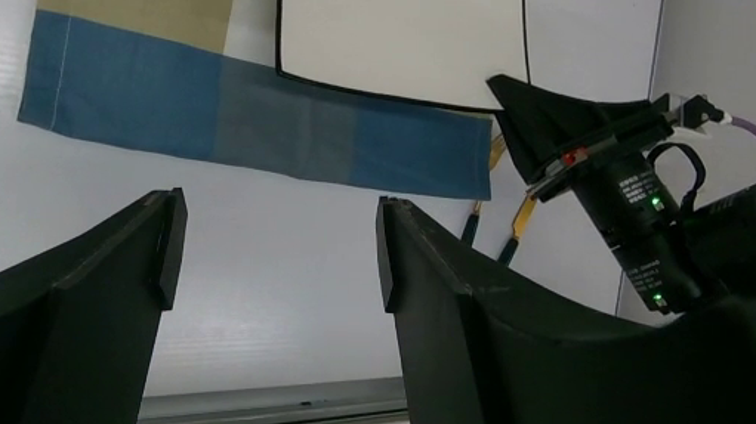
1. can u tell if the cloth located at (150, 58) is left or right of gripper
left
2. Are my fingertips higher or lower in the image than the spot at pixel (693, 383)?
higher
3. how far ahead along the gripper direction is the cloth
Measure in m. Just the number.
0.252
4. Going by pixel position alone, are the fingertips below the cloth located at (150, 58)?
yes
